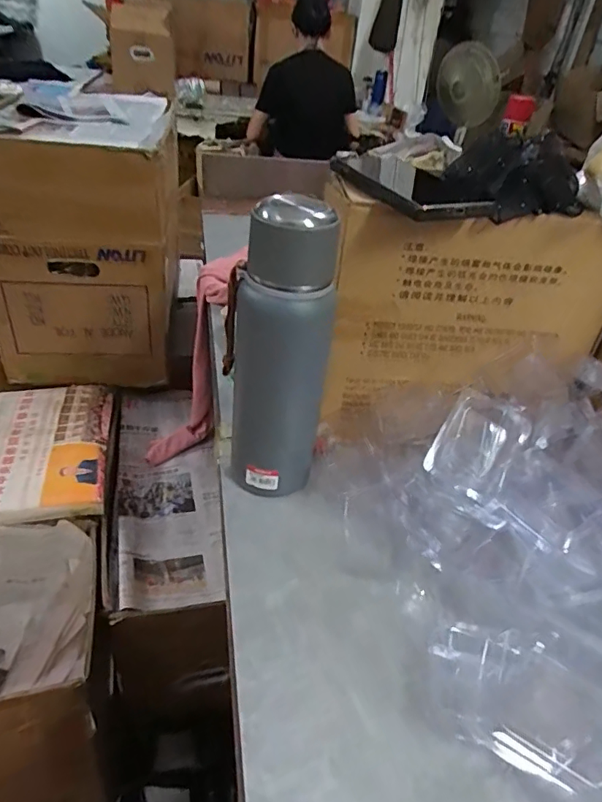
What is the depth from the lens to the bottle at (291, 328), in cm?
45.0
